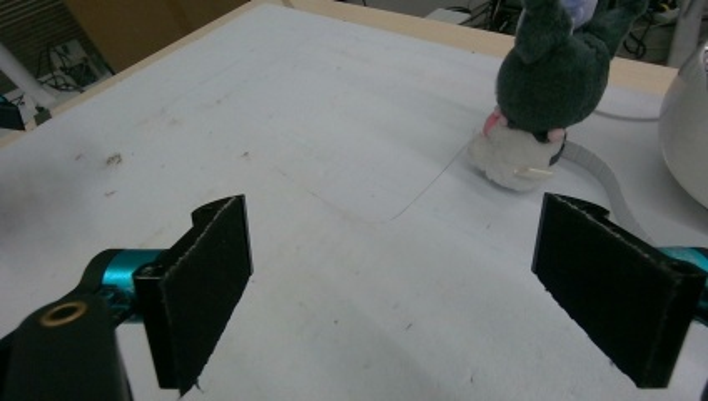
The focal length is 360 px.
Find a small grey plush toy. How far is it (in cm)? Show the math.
Location: (553, 71)
Endpoints: (506, 58), (597, 104)
Apparent size = √((597 − 506)² + (104 − 58)²) = 102 px
Actual size ≈ 6.0 cm
Depth = focal length × actual size / apparent size = 360 × 6.0 / 102 = 21.2 cm
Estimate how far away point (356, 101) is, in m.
0.37
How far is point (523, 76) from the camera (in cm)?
20.7
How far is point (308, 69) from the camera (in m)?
0.43
